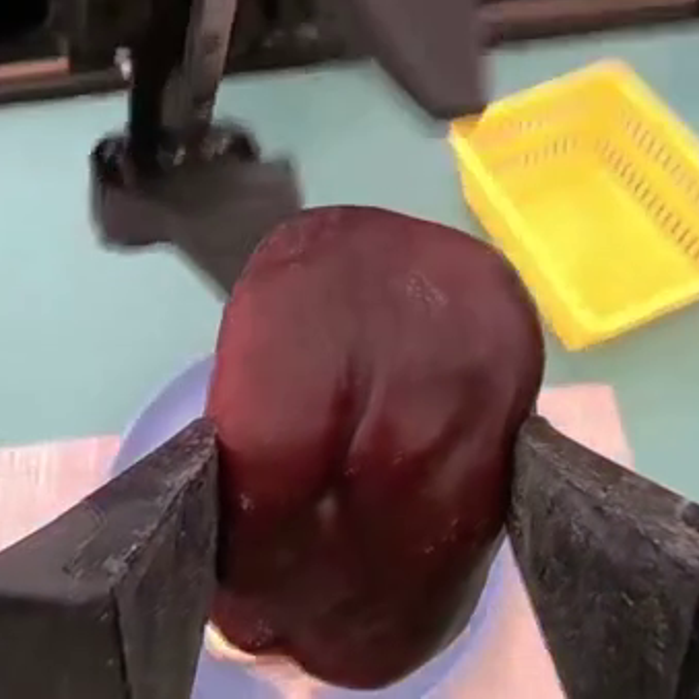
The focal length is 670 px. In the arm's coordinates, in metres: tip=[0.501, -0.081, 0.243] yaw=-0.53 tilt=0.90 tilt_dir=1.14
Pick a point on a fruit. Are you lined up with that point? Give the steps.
Fruit: at (380, 357)
Spot straight below the gripper: (372, 451)
Error right in the image ≈ 0.002 m
Error up in the image ≈ 0.004 m
Image right, in the arm's axes = (cos(yaw), sin(yaw)) = (cos(-0.53), sin(-0.53)) = (0.863, -0.506)
Image up, in the arm's axes = (-sin(yaw), cos(yaw)) = (0.506, 0.863)
Move = error right * image right + error up * image up = 0.002 * (0.863, -0.506) + 0.004 * (0.506, 0.863) = (0.004, 0.002) m
Target = tip + move = (0.501, -0.081) + (0.004, 0.002) = (0.505, -0.079) m
Distance to move = sqrt(0.004^2 + 0.002^2) = 0.004 m
Lined up (within 0.02 m)? 0.004 < 0.02, so yes
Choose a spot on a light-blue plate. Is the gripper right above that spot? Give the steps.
Light-blue plate: at (151, 421)
Spot straight below the gripper: (372, 451)
Error right in the image ≈ -0.117 m
Error up in the image ≈ 0.102 m
Image right, in the arm's axes = (cos(yaw), sin(yaw)) = (cos(-0.53), sin(-0.53)) = (0.863, -0.506)
Image up, in the arm's axes = (-sin(yaw), cos(yaw)) = (0.506, 0.863)
Move = error right * image right + error up * image up = -0.117 * (0.863, -0.506) + 0.102 * (0.506, 0.863) = (-0.049, 0.147) m
Target = tip + move = (0.501, -0.081) + (-0.049, 0.147) = (0.452, 0.066) m
Distance to move = sqrt((-0.049)^2 + 0.147^2) = 0.155 m
Lined up (within 0.02 m)? 0.155 >= 0.02, so no
